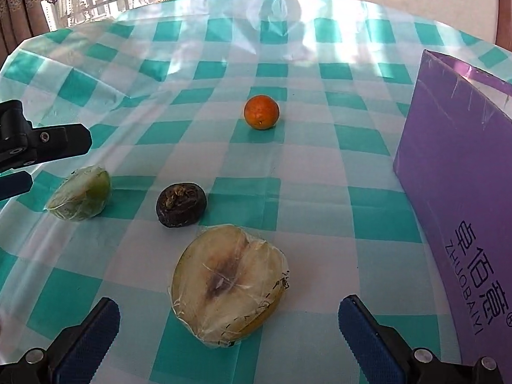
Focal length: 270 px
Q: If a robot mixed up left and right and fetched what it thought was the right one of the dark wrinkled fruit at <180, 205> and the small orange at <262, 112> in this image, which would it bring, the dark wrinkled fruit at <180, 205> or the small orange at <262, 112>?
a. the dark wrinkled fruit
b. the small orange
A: a. the dark wrinkled fruit
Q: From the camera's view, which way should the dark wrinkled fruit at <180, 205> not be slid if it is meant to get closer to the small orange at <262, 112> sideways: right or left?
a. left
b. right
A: a. left
